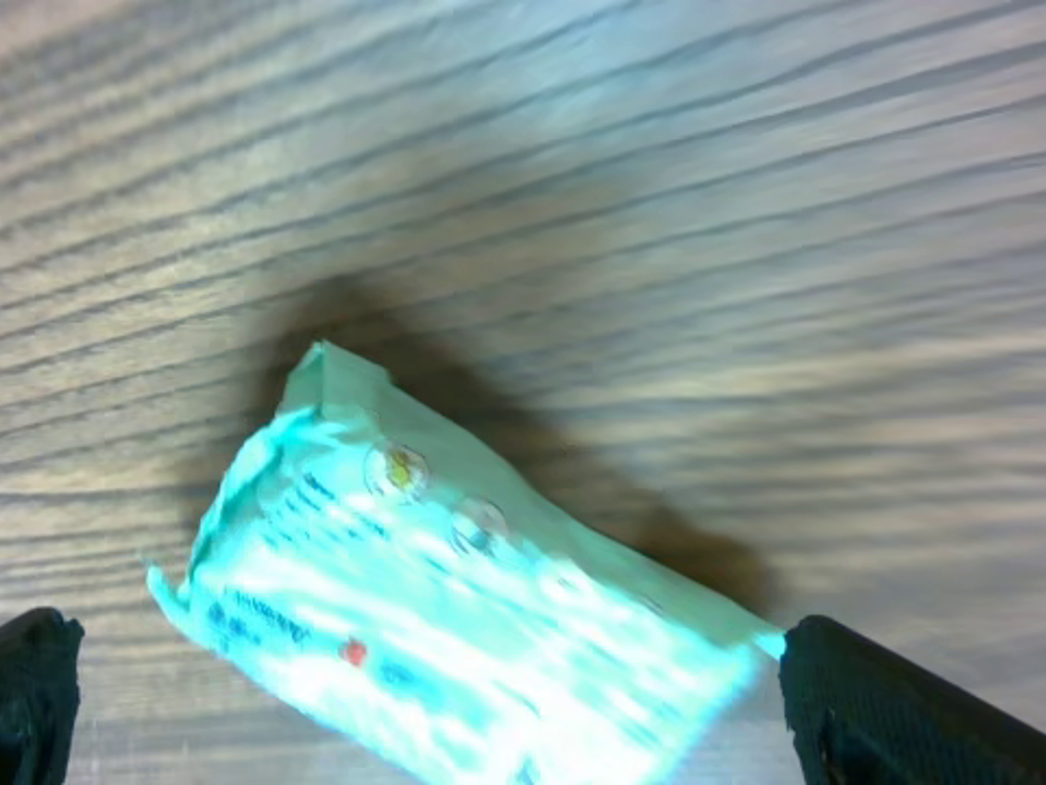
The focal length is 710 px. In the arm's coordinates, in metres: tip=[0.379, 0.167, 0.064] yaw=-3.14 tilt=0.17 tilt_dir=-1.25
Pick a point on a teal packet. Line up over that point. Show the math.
Teal packet: at (436, 613)
Going straight down, the gripper lands at: (458, 519)
Error right in the image ~ -0.004 m
Error up in the image ~ -0.021 m
Image right, in the arm's axes = (cos(yaw), sin(yaw)) = (cos(-3.14), sin(-3.14)) = (-1.000, -0.002)
Image up, in the arm's axes = (-sin(yaw), cos(yaw)) = (0.002, -1.000)
Move = error right * image right + error up * image up = -0.004 * (-1.000, -0.002) + (-0.021) * (0.002, -1.000) = (0.004, 0.021) m
Goal = tip + move = (0.379, 0.167) + (0.004, 0.021) = (0.383, 0.188) m
Distance to move = sqrt(0.004**2 + 0.021**2) = 0.021 m
Already lined up (within 0.02 m)? 0.021 >= 0.02, so no
